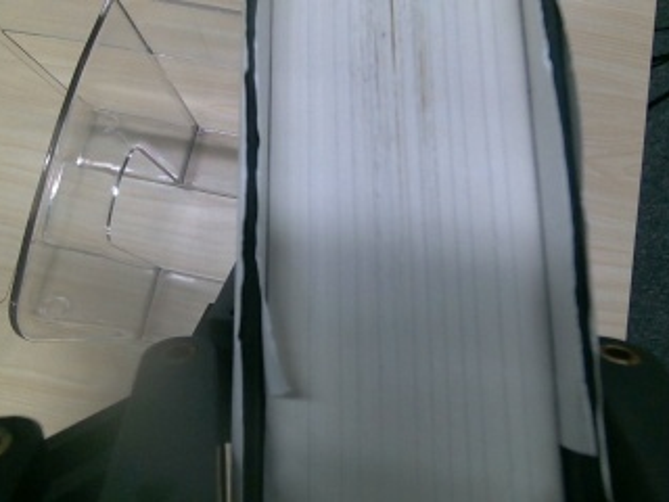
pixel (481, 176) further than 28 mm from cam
Yes.
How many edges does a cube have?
A cube has 12 edges.
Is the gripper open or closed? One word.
Open
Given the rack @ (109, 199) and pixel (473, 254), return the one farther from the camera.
The rack @ (109, 199).
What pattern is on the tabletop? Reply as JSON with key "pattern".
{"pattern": "wood grain"}
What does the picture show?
A close-up of a thick book seen edge-on between dark gripper parts, with a clear plastic organizer on a light wooden table behind it.
